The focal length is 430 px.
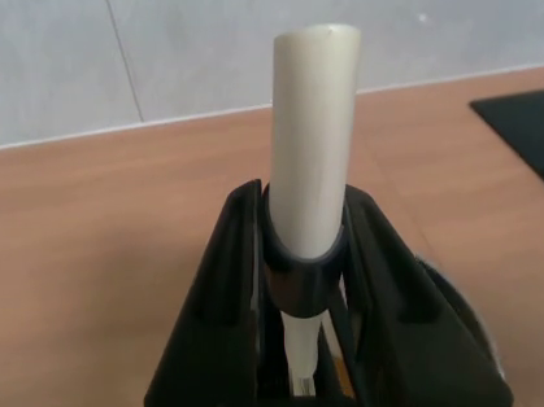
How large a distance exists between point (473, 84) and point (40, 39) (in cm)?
63.3

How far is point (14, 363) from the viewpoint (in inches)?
14.17

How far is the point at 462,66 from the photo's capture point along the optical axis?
0.712 metres

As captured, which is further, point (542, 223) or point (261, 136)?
point (261, 136)

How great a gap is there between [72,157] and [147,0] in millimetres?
219

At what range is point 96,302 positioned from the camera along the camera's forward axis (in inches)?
15.85

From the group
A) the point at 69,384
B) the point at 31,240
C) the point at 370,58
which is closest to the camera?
the point at 69,384

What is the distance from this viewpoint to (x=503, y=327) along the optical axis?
0.394m

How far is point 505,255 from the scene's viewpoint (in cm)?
45.3

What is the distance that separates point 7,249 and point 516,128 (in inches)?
26.44

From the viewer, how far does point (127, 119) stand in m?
0.621

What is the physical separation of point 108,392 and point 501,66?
2.521 feet

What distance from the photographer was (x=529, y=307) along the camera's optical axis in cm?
41.0

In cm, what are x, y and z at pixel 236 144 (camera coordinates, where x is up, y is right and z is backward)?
(8.0, -4.8, -57.5)

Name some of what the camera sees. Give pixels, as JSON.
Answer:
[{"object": "utensil", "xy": [312, 134]}]

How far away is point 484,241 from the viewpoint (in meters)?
0.466

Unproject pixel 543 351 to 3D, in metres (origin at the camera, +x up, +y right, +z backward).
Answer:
(-0.136, 0.248, -0.379)

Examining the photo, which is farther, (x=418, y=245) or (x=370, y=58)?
(x=370, y=58)
